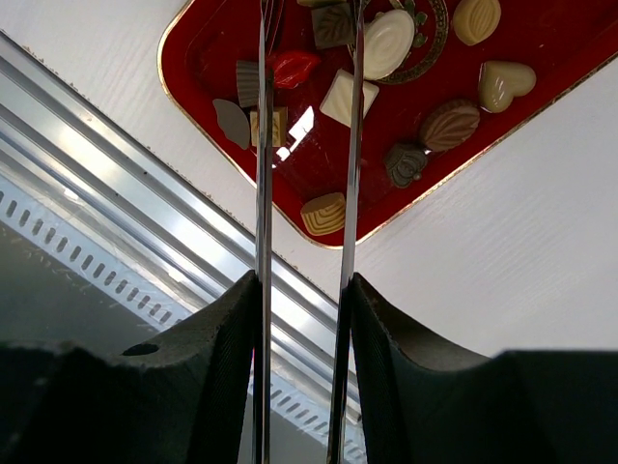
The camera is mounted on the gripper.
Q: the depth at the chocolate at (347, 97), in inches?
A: Roughly 8.3 in.
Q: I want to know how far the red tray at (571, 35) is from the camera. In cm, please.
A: Roughly 19.9 cm.
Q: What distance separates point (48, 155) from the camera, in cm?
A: Roughly 26.6 cm.
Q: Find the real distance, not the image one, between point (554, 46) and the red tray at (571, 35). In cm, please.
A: Roughly 0.9 cm.
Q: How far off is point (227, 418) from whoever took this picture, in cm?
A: Roughly 8.3 cm.
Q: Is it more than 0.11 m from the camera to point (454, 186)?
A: Yes.
